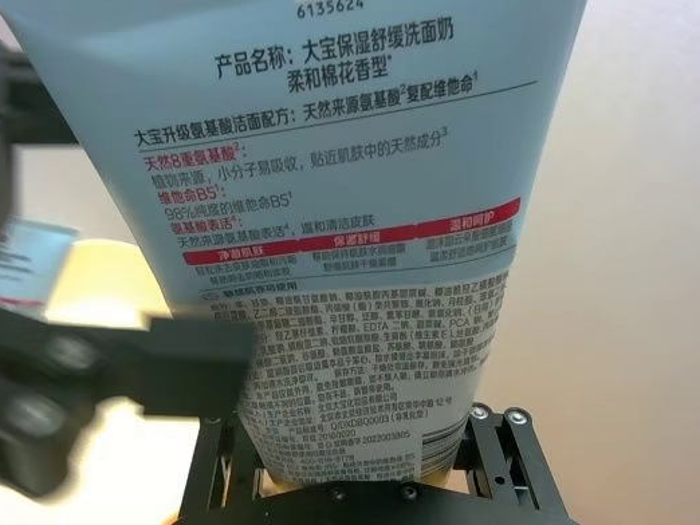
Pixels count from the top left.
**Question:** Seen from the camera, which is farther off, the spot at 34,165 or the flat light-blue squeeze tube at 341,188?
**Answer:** the spot at 34,165

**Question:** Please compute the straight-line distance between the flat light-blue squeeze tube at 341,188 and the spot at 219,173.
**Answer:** ~0.6 in

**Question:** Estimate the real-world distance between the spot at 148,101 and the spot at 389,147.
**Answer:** ~1.2 in

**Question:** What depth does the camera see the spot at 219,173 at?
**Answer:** ~2.7 in

